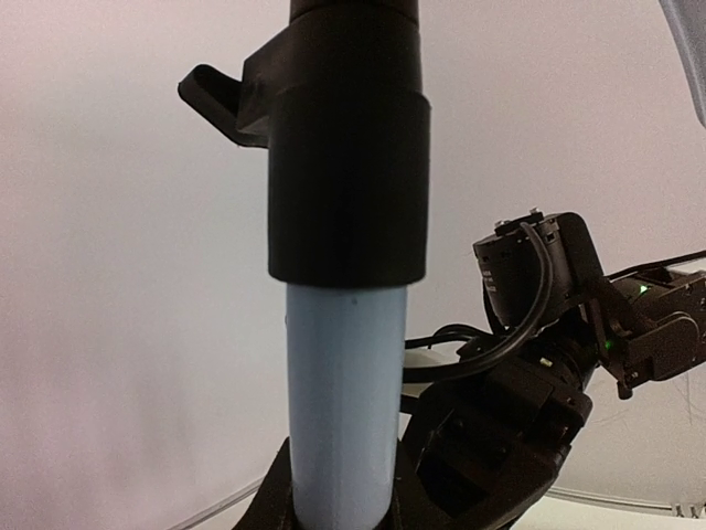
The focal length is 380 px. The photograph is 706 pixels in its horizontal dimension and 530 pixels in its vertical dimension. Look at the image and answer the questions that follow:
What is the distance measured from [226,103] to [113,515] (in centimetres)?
50.0

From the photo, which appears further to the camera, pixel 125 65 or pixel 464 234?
pixel 464 234

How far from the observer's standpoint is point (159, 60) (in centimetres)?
36.2

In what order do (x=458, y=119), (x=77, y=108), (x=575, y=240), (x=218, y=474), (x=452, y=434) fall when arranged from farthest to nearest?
(x=458, y=119), (x=218, y=474), (x=77, y=108), (x=575, y=240), (x=452, y=434)

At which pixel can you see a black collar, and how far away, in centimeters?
(346, 144), 4.5 centimeters

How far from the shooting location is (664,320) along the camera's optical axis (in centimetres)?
15.3

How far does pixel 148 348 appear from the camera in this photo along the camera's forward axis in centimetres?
38.7

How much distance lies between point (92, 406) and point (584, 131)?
28.13 inches

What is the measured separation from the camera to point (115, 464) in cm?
34.2

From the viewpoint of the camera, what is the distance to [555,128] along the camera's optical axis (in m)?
0.464

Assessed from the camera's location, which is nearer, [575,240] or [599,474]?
[575,240]

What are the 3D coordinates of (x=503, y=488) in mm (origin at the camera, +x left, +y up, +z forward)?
(-58, -82, 109)

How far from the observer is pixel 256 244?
516 millimetres

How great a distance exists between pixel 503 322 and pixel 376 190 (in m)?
0.179

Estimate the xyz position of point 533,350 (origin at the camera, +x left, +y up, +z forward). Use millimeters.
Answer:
(-101, -49, 178)

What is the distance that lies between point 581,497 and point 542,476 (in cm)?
55.3

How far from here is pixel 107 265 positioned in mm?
344

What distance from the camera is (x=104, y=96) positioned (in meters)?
0.318
